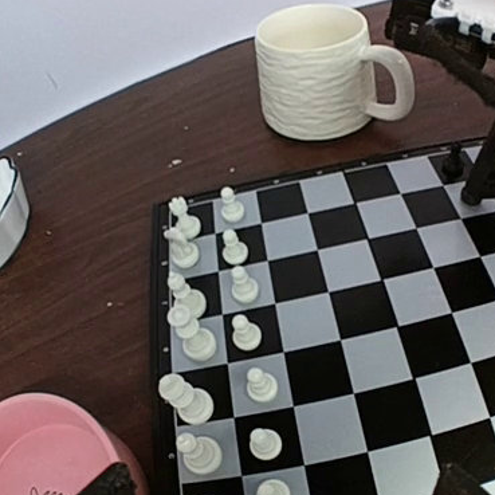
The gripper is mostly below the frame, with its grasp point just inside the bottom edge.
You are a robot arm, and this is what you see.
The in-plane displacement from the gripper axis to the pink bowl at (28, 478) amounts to 15.3 cm left and 12.5 cm down.
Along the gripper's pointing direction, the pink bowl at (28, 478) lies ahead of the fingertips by 8.2 cm.
